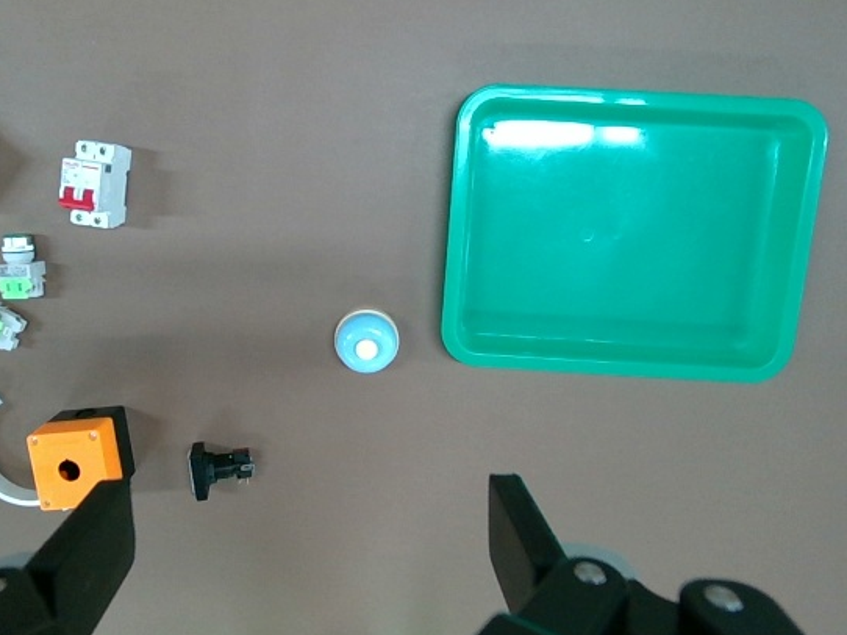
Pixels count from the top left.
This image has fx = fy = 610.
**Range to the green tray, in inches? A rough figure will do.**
23 in

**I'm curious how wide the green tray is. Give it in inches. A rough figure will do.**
13 in

